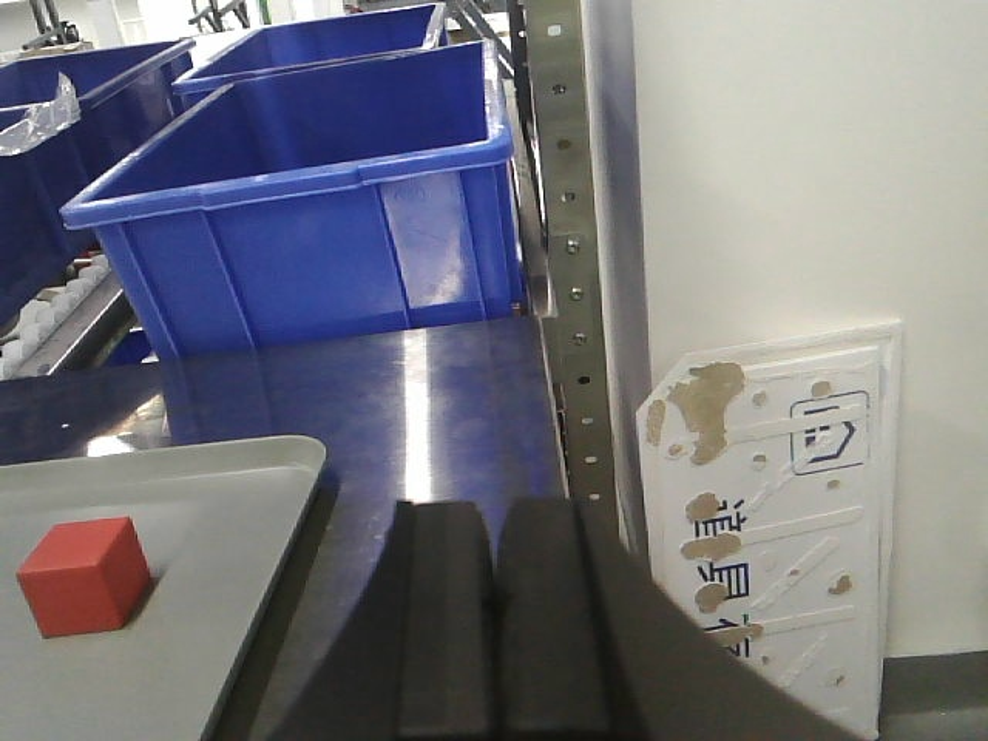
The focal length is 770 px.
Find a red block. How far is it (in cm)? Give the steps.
Pixel: (84, 578)
Edges: (77, 521), (89, 632)
Apparent size = √((89 - 77)² + (632 - 521)²) = 112 px
Actual size ≈ 4.6 cm
Depth = focal length × actual size / apparent size = 770 × 4.6 / 112 = 31.6 cm
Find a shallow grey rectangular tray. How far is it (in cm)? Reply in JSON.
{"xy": [218, 510], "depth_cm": 40.0}
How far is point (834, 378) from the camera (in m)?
0.868
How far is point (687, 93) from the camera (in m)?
0.760
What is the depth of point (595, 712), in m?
0.074
